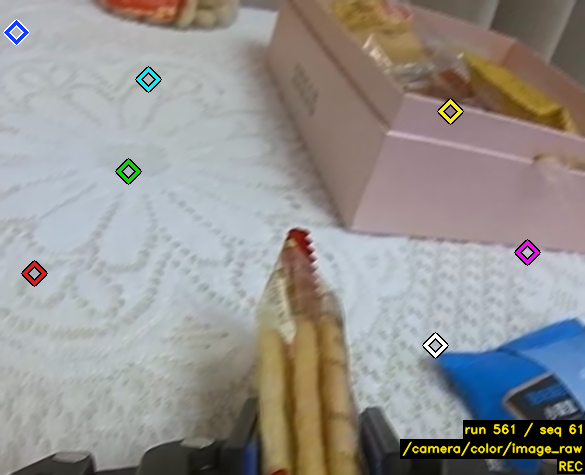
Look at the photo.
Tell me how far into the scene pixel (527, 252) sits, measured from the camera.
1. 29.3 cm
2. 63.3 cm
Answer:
1
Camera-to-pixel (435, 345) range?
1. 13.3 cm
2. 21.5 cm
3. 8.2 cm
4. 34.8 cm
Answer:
2
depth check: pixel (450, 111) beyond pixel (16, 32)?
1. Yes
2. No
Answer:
2
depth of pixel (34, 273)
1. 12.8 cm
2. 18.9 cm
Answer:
2
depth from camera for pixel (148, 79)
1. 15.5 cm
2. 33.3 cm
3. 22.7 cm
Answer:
2
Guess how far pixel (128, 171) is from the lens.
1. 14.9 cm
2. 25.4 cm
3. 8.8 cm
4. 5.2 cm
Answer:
2
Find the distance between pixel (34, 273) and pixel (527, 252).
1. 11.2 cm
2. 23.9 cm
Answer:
2
